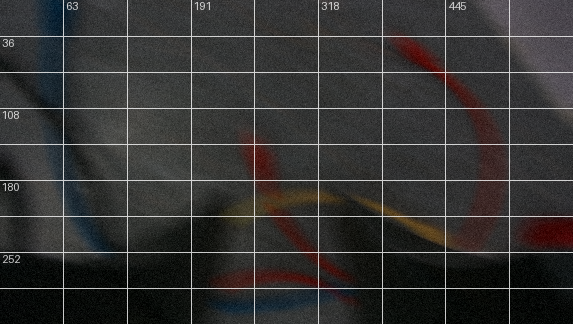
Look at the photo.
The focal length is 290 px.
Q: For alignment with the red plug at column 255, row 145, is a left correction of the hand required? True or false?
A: True
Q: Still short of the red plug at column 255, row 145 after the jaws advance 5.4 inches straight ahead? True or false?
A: False
